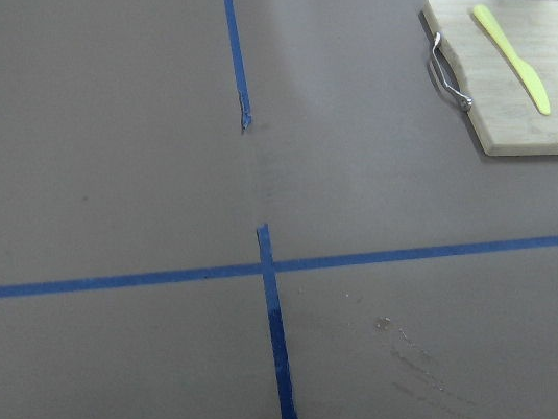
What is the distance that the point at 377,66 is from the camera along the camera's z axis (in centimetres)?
53.8

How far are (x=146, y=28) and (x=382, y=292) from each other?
0.38 metres

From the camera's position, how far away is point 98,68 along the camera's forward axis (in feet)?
1.64

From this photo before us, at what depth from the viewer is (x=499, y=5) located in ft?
1.95

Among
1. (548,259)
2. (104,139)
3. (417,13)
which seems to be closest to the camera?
(548,259)

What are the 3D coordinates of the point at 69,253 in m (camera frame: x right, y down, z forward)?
(-0.163, 0.034, 0.381)

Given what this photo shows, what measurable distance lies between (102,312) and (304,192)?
0.630ft

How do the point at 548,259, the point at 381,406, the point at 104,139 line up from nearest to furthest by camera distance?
the point at 381,406, the point at 548,259, the point at 104,139

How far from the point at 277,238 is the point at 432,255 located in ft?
0.43

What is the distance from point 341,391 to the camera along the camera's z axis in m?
0.34

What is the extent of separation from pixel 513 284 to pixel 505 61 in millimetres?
270

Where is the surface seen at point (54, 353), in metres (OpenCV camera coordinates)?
(-0.155, 0.100, 0.337)

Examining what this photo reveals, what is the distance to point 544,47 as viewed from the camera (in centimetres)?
55.5

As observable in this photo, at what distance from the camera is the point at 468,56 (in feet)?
1.75

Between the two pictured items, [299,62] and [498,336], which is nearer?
[498,336]

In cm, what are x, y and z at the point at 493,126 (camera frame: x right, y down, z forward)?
(21.1, -8.1, 47.3)

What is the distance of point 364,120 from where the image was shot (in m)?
0.49

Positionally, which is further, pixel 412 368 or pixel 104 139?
pixel 104 139

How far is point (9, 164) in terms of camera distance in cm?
42.3

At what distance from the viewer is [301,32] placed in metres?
0.56

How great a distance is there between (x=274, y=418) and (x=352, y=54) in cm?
39.4

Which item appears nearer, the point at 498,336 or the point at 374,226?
the point at 498,336

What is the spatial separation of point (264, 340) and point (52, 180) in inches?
8.94
